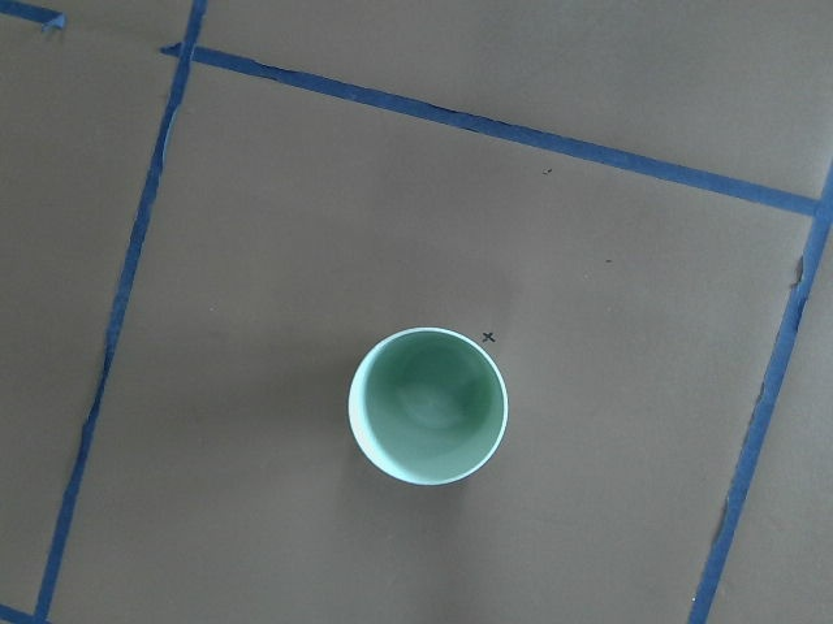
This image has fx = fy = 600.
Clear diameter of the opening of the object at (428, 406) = 7.2 centimetres
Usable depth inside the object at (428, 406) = 8.0 centimetres
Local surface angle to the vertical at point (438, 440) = 8 deg
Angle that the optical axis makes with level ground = 83 deg
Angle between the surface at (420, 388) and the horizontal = 2 deg
